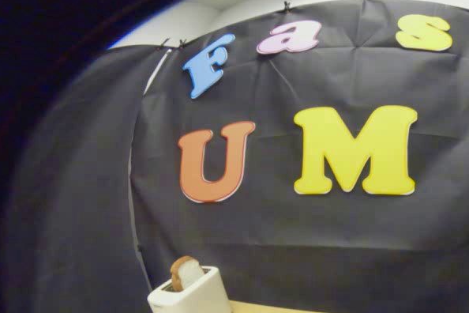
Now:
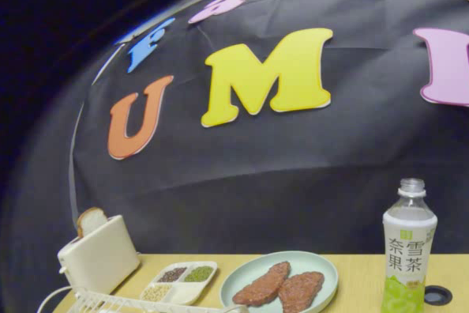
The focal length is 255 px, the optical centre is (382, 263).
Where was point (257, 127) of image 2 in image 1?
[349, 203]
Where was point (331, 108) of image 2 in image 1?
[414, 196]
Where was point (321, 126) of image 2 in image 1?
[405, 212]
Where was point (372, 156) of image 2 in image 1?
[444, 242]
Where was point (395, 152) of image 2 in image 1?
[462, 240]
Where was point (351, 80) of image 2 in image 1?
[431, 170]
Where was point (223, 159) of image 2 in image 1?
[317, 229]
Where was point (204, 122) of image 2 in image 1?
[297, 188]
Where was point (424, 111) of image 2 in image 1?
out of view
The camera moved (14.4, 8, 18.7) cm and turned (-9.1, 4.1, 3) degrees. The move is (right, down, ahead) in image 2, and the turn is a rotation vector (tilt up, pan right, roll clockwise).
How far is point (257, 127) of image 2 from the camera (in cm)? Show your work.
In image 1: (349, 203)
Lens distortion: too large to triangulate
Estimated depth ~ 45.4 cm
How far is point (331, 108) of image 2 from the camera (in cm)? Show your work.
In image 1: (414, 196)
Lens distortion: too large to triangulate
Estimated depth ~ 45.4 cm
